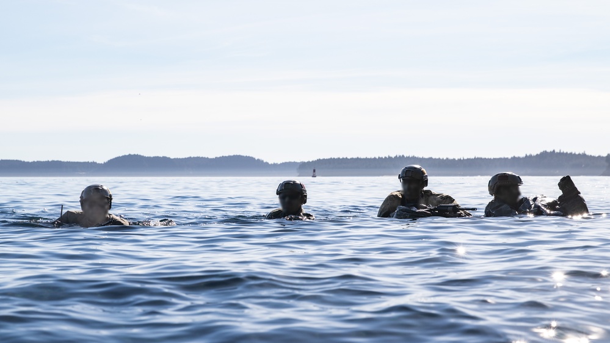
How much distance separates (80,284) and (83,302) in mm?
1187

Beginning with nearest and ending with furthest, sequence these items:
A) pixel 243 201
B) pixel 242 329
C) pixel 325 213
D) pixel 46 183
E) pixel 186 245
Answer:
pixel 242 329, pixel 186 245, pixel 325 213, pixel 243 201, pixel 46 183

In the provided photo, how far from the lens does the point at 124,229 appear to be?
1648 centimetres

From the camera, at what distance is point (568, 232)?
15336 mm

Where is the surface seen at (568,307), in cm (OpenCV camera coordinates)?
(290, 150, 742)

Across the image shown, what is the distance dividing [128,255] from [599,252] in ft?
27.0

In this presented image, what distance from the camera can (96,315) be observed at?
23.2 ft

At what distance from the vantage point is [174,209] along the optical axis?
95.6ft

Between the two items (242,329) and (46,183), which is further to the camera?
(46,183)

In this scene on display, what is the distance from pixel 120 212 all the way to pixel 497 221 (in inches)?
636

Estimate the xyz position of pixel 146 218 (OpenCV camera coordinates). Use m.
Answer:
(-5.72, 1.68, 24.23)

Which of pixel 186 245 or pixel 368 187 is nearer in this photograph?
pixel 186 245

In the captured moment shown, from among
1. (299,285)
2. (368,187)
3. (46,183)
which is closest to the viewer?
(299,285)

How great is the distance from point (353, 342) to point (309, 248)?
6.67 metres

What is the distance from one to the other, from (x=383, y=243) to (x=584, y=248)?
12.2ft

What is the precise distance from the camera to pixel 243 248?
41.8 feet

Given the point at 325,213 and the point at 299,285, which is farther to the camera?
the point at 325,213

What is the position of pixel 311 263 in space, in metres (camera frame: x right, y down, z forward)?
(0.10, 1.46, 10.71)

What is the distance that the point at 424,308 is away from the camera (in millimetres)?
7355

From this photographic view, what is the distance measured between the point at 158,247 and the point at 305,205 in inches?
742

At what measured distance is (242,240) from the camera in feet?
46.7

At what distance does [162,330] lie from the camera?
6.50m

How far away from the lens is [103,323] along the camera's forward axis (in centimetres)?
675
